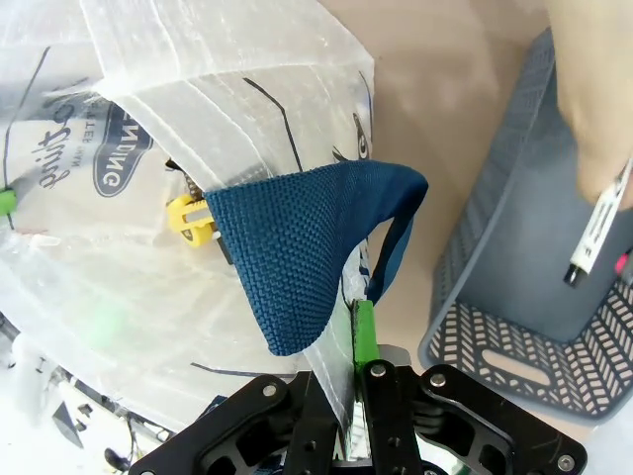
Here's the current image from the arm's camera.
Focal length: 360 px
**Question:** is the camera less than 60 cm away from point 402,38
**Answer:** Yes.

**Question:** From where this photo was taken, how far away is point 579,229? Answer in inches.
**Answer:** I'd estimate 12.7 in.

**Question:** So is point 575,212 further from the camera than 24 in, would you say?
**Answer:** No.

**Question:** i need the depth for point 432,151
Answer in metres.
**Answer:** 0.354 m, roughly.

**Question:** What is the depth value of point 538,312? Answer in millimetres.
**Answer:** I'd say 377 mm.

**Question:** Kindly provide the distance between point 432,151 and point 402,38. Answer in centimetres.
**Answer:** I'd say 12.5 cm.

